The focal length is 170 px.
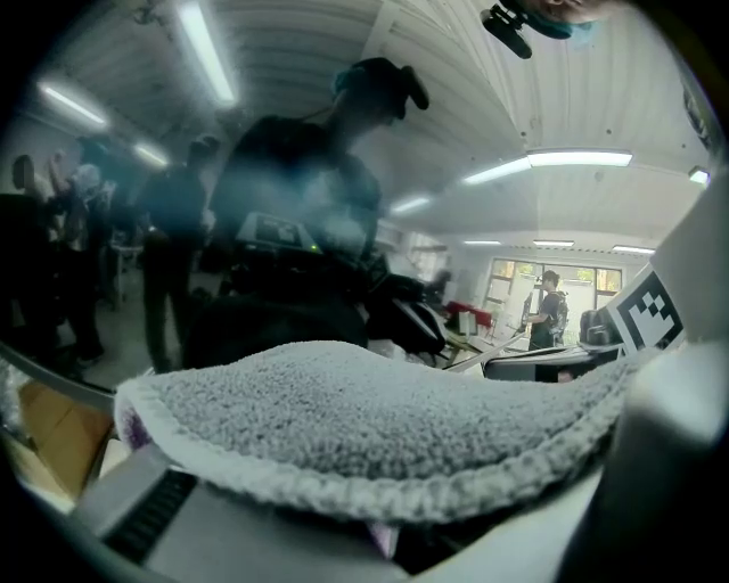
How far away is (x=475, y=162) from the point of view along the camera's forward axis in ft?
5.86

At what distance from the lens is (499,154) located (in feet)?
4.96

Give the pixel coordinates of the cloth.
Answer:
(365, 420)
